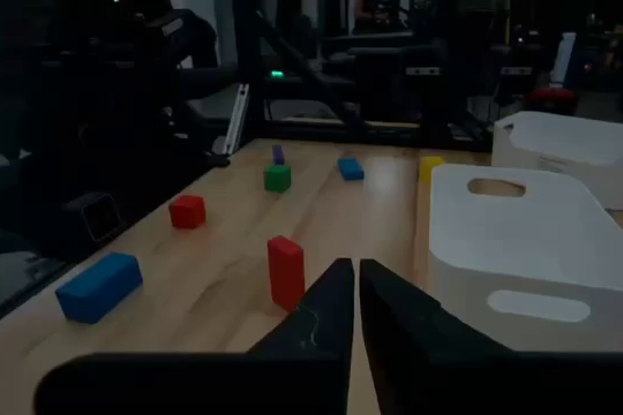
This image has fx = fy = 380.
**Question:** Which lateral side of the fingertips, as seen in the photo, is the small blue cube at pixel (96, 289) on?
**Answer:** Left.

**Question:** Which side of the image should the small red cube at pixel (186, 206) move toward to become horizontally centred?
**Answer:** Right.

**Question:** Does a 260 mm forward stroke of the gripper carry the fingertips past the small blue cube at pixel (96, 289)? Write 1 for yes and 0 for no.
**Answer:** 1

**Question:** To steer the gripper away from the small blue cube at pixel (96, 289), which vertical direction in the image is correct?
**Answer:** Up.

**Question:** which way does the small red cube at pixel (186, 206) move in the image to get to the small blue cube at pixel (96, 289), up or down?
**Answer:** Down.

